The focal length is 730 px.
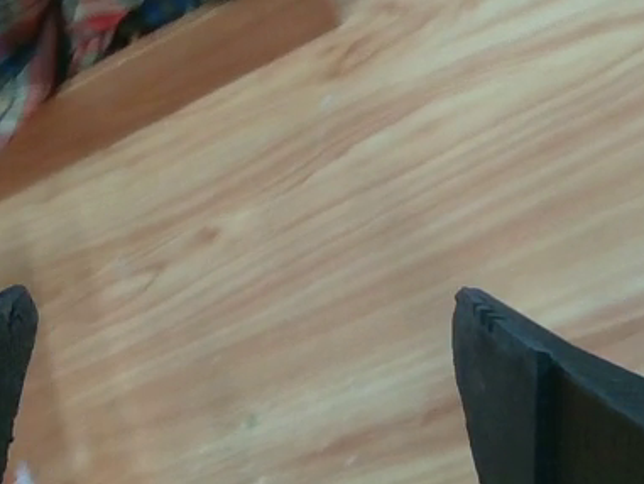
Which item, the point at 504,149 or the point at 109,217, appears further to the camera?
the point at 109,217

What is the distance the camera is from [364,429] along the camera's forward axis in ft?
0.933

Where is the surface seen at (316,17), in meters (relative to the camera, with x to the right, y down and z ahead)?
(-0.003, -0.108, 0.347)

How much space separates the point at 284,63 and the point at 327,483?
198mm

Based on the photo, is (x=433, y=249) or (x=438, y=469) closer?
(x=438, y=469)

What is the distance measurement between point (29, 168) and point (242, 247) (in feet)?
0.418

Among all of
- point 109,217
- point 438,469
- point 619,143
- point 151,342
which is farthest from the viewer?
point 109,217

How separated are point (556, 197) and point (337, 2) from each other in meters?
0.149

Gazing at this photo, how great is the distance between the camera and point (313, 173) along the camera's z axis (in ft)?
1.087

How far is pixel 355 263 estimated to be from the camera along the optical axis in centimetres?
31.0

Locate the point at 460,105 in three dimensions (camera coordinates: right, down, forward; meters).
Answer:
(0.061, -0.060, 0.324)

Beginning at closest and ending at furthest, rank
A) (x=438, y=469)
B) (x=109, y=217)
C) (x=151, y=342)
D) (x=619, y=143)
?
(x=438, y=469), (x=619, y=143), (x=151, y=342), (x=109, y=217)

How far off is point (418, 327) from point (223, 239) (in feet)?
0.321

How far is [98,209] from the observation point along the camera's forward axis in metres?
0.358

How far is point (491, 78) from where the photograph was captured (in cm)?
32.5

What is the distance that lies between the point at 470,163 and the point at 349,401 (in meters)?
0.112

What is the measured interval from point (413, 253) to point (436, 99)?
7.4 cm

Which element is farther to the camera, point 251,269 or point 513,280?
point 251,269

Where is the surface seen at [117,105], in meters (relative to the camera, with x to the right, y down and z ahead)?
(-0.101, -0.067, 0.349)

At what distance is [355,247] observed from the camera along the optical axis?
31.3 cm

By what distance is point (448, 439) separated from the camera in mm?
275

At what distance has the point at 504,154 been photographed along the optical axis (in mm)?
311

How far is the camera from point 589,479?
89mm
